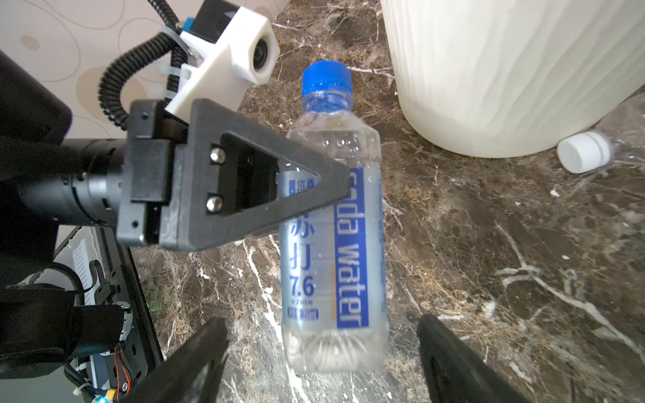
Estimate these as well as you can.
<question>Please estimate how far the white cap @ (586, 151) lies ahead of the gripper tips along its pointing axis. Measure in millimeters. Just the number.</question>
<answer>126</answer>
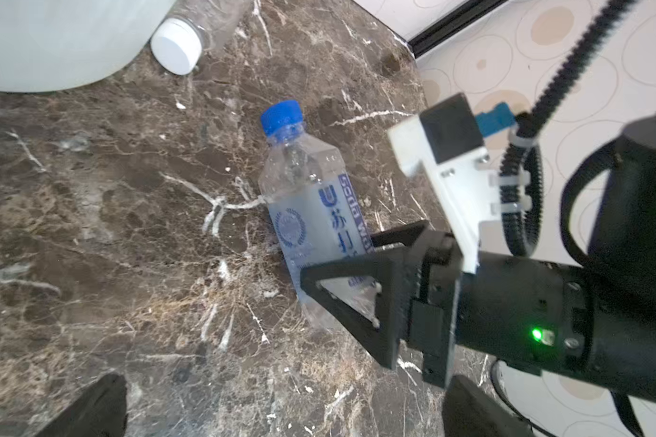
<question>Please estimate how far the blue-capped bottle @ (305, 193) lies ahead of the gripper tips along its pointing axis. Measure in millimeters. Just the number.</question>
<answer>147</answer>
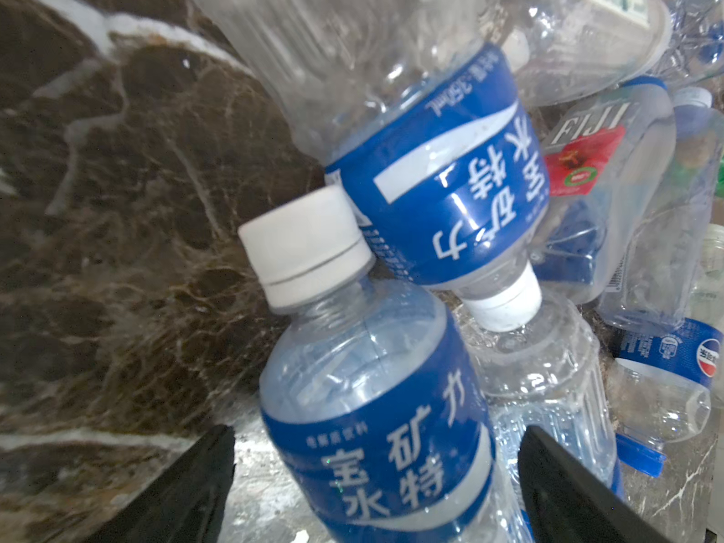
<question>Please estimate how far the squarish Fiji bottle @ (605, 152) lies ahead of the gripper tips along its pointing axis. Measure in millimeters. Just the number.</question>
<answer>82</answer>
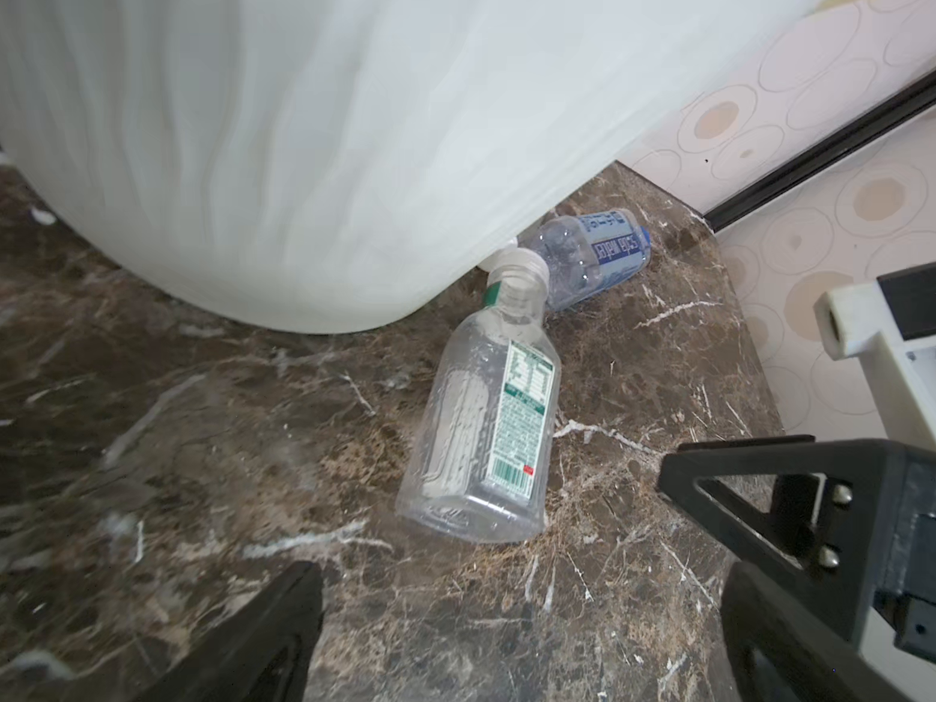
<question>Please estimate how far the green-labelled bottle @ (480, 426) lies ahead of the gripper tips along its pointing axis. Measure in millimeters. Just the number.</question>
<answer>85</answer>
